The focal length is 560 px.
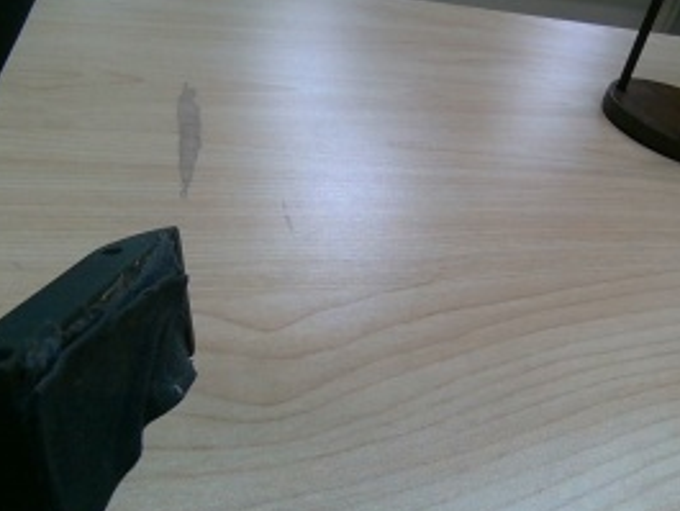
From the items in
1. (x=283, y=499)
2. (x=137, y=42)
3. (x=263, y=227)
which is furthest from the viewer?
(x=137, y=42)

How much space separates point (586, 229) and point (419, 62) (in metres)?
0.17

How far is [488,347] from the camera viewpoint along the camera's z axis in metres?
0.17

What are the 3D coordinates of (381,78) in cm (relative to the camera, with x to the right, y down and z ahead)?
(2.4, -10.3, 32.0)

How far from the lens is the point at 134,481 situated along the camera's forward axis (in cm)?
12.8

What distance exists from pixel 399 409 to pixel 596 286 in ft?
0.33

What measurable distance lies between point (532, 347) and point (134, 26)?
27.3 centimetres

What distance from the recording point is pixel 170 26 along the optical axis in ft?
1.07

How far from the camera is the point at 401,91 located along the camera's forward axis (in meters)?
0.31

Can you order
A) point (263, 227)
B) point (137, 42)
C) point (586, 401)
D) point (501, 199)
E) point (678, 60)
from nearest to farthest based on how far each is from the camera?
point (586, 401)
point (263, 227)
point (501, 199)
point (137, 42)
point (678, 60)

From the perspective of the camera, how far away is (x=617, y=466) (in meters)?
0.14

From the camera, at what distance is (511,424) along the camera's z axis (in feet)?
0.49

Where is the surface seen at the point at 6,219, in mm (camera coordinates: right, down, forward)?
(-103, -11, 186)

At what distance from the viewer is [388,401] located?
0.15 m

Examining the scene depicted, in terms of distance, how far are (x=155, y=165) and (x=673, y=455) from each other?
200 millimetres

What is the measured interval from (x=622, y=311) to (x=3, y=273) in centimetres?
19.8

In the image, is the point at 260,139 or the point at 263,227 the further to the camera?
the point at 260,139

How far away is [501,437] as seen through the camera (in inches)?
5.78

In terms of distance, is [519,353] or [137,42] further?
[137,42]

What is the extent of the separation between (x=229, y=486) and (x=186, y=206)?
0.344 feet

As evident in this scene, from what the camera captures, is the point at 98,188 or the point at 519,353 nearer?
the point at 519,353

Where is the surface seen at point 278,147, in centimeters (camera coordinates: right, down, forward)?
(-2.6, -4.6, 24.3)

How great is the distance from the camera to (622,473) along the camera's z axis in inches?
5.60
